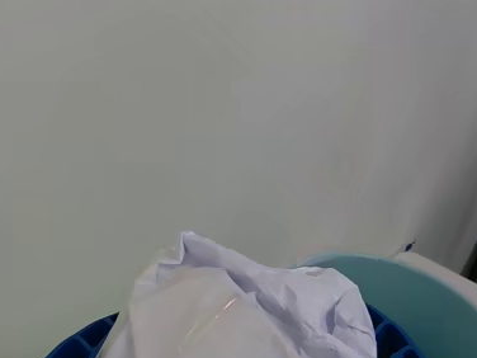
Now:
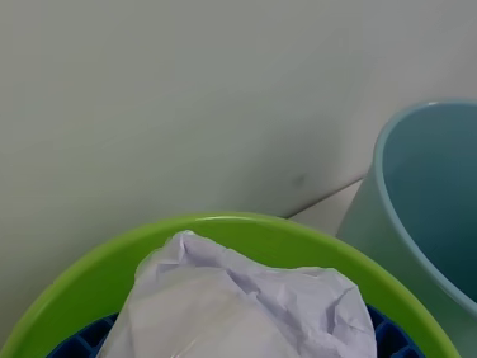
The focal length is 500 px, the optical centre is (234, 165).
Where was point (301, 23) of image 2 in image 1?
[223, 214]
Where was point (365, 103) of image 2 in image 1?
[281, 266]
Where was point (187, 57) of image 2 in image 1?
[146, 247]
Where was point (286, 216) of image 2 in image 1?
out of view
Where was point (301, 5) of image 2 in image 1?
[222, 202]
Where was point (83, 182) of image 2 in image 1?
hidden
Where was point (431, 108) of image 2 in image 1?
[321, 264]
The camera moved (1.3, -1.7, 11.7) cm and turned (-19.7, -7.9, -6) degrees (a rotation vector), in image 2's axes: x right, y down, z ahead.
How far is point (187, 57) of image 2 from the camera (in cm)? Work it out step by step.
In image 1: (146, 247)
Lens distortion: small
With the camera's turn undone = (146, 247) rotated by (19.7, 7.9, 6) degrees = (217, 67)
Shift in x = 217 - 187 = 30 px
Pixels from centre = 217 - 234 = -17 px
Depth = (focal length * move right - pixels from centre * move ahead) / shift = (500 * 1.3 - (-17) * 11.7) / 30 = (650 - (-198.9)) / 30 = 848.9 / 30 = 28.3 cm
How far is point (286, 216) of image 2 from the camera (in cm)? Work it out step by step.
In image 1: out of view, so can't triangulate
Estimated depth ≈ 49.3 cm
